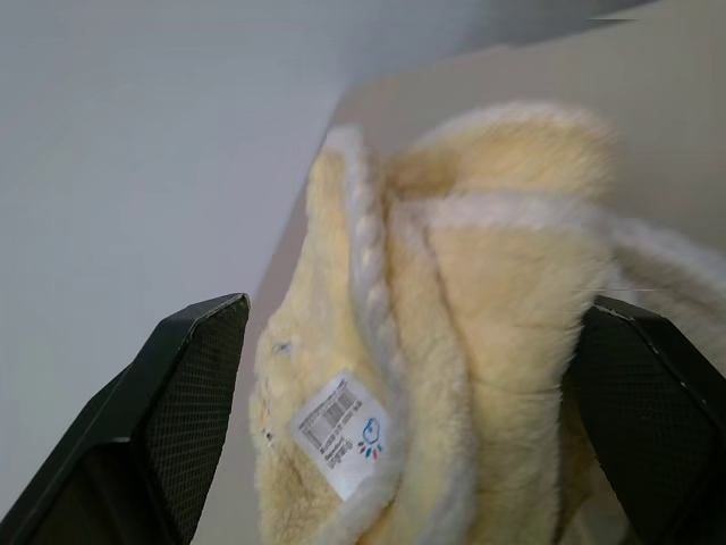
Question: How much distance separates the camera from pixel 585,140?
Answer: ~9.4 centimetres

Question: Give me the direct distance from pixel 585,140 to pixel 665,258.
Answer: ~3.3 centimetres

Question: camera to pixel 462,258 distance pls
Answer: ~8.8 centimetres

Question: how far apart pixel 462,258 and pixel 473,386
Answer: ~2.5 centimetres

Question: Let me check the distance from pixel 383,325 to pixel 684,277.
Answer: ~7.1 centimetres

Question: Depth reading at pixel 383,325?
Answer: ~8.4 centimetres

